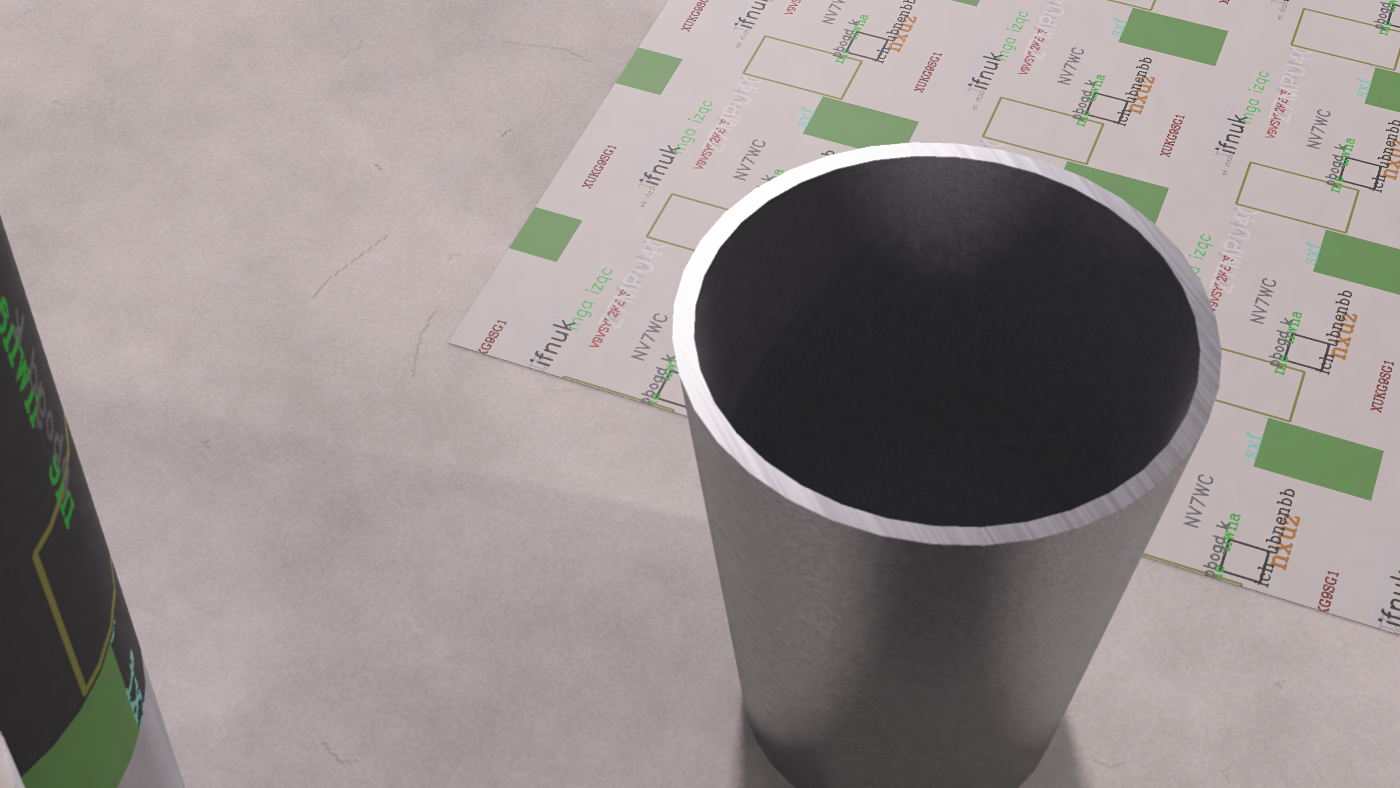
Q1. Is the cup at x=933, y=410 out past 60 cm from the camera? (Y/N)
A1. N.

Q2. Work out how far the cup at x=933, y=410 is from the spot at pixel x=688, y=441. I need it in centimetres. Roughly is fine. Leave out the unit.
A2. 6

Q3. What's the range from the camera to the spot at pixel x=1042, y=503 in centimetres? Roughly is fine. Leave out the unit.
A3. 38

